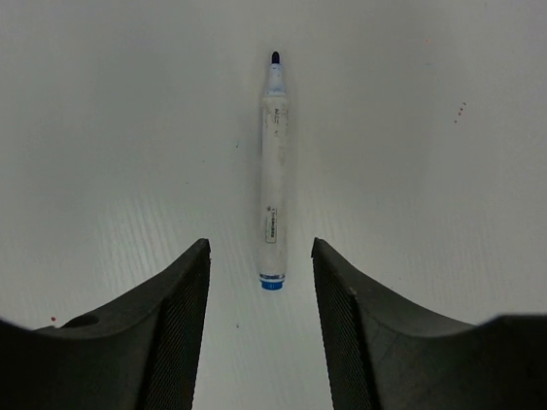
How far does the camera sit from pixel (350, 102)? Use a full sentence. In camera coordinates, pixel (350, 102) has a depth of 23.1 cm.
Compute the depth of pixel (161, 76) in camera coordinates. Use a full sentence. Seen from the camera, pixel (161, 76) lies at a depth of 22.1 cm.
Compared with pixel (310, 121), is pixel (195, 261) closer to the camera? Yes.
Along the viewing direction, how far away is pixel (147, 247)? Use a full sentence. The depth at pixel (147, 247) is 23.1 cm.
